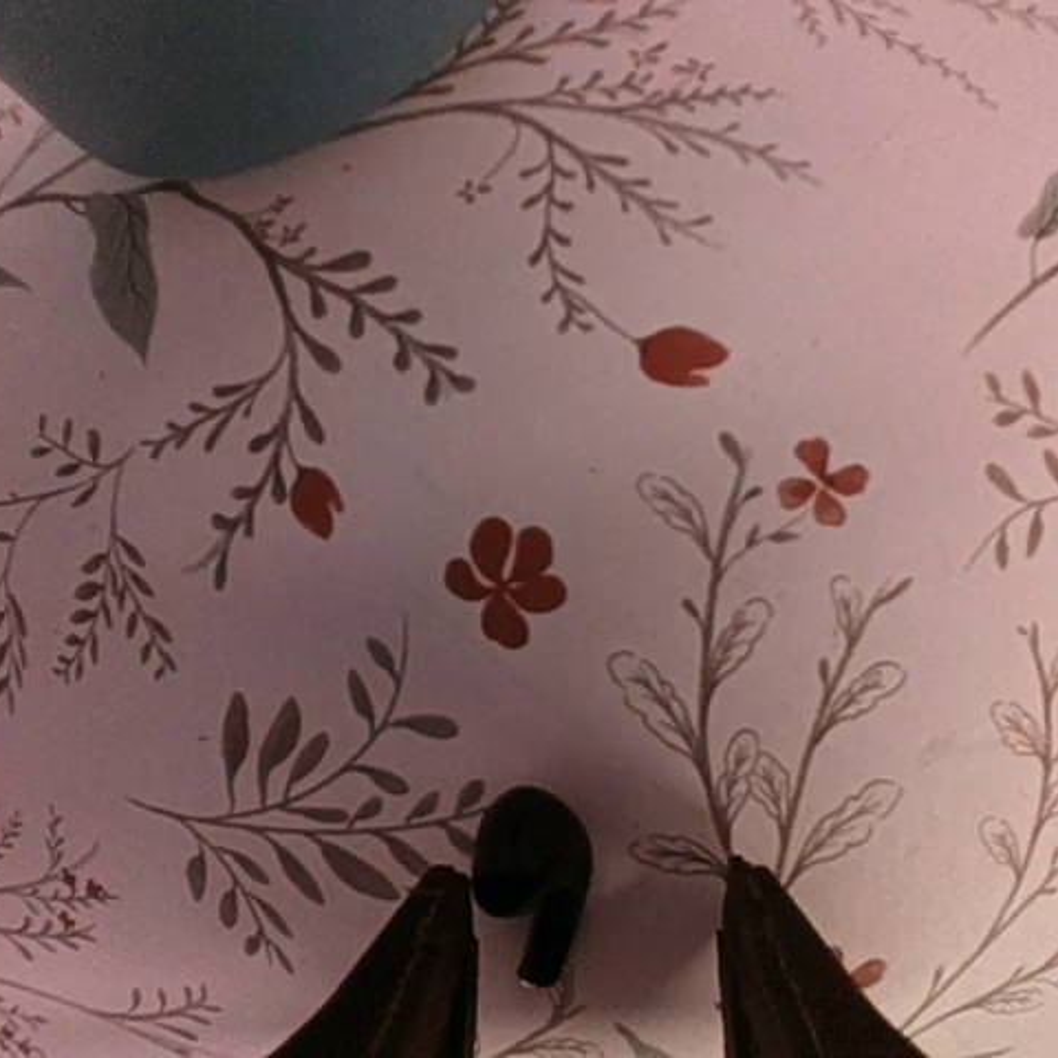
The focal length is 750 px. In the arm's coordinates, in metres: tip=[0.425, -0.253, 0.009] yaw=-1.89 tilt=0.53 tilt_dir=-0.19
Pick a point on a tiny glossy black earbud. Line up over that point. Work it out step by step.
Tiny glossy black earbud: pixel (532, 865)
Going straight down, the gripper lands at: (602, 884)
Error right in the image ≈ -0.010 m
Error up in the image ≈ 0.004 m
Image right, in the arm's axes = (cos(yaw), sin(yaw)) = (cos(-1.89), sin(-1.89)) = (-0.314, -0.949)
Image up, in the arm's axes = (-sin(yaw), cos(yaw)) = (0.949, -0.314)
Move = error right × image right + error up × image up = -0.010 × (-0.314, -0.949) + 0.004 × (0.949, -0.314) = (0.007, 0.008) m
New position = tip + move = (0.425, -0.253) + (0.007, 0.008) = (0.432, -0.245) m
Length of the move = √(0.007² + 0.008²) = 0.011 m
Lined up already (within 0.02 m)? 0.011 < 0.02, so yes
